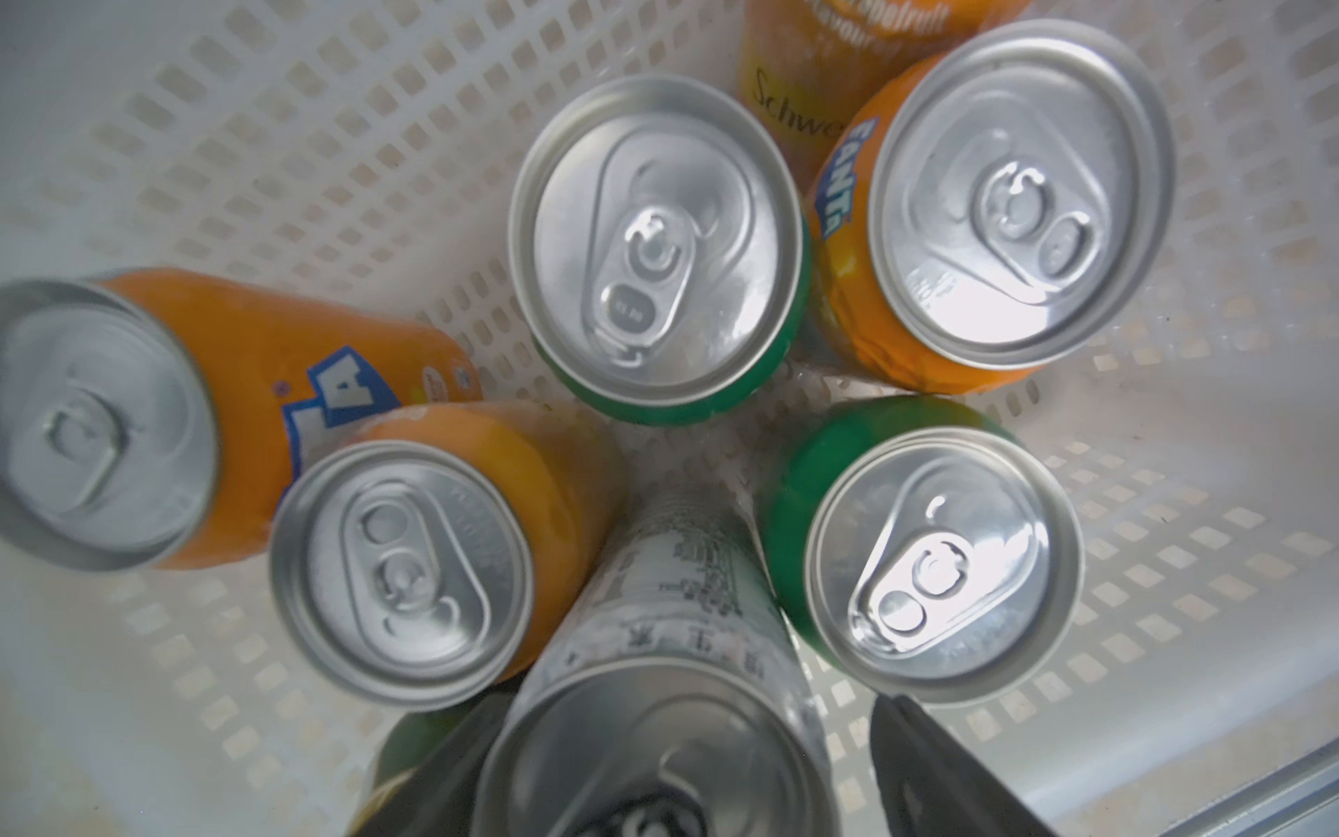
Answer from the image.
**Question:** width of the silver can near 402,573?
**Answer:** About 0.053 m.

